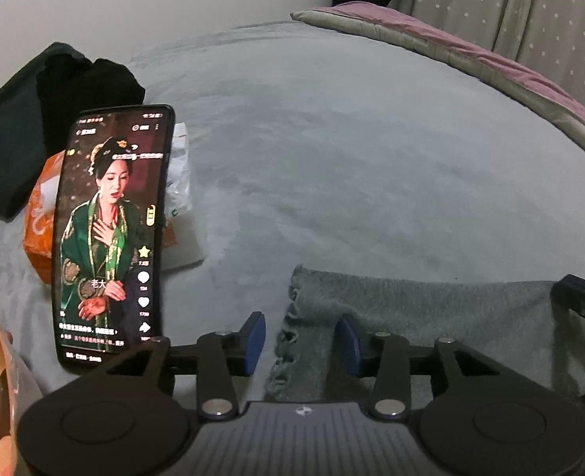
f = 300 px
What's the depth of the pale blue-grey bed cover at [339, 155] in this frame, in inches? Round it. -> Roughly 11 in.
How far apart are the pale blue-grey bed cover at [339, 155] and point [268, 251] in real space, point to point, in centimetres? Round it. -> Roughly 14 cm.
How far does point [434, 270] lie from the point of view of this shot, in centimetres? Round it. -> Roughly 19 cm.
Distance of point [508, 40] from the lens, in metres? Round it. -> Roughly 1.27 m.
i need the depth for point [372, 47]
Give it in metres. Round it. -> Roughly 0.70 m.
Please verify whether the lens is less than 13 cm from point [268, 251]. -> Nope.
